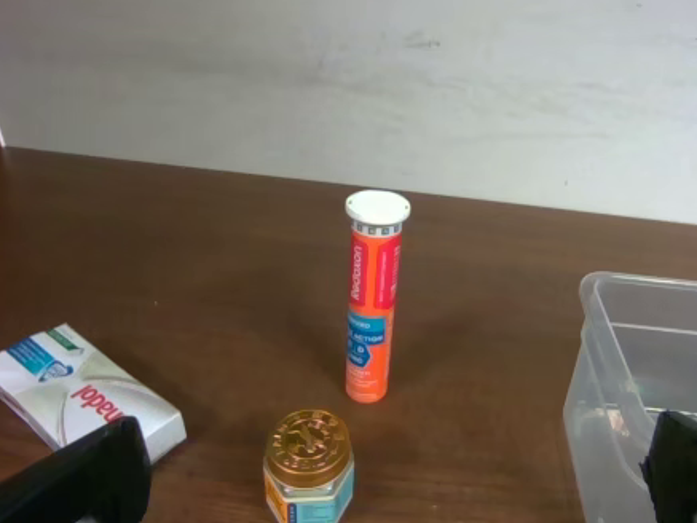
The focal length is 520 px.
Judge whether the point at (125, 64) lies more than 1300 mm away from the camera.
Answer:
no
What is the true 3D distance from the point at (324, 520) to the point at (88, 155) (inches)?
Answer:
23.8 in
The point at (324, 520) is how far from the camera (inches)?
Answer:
10.0 in
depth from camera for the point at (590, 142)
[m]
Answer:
0.559 m
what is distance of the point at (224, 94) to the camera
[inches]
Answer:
24.4 in
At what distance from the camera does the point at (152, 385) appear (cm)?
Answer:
34.8 cm
